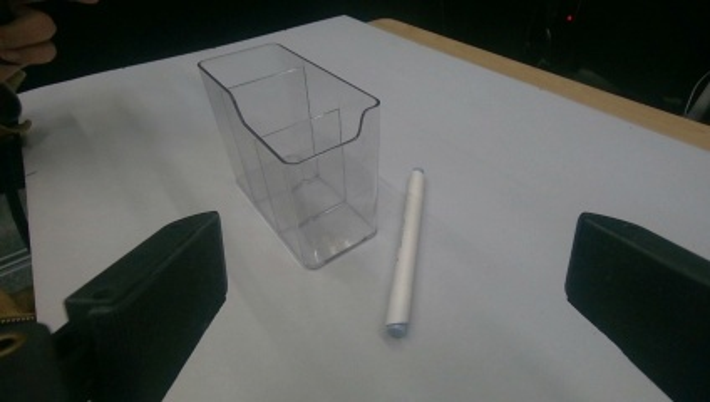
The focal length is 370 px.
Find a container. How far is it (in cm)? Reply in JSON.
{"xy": [313, 129], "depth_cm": 22.9}
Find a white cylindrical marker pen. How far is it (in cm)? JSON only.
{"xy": [402, 282], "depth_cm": 21.5}
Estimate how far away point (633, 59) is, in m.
1.611
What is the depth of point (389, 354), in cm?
19.4
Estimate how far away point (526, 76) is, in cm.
49.3
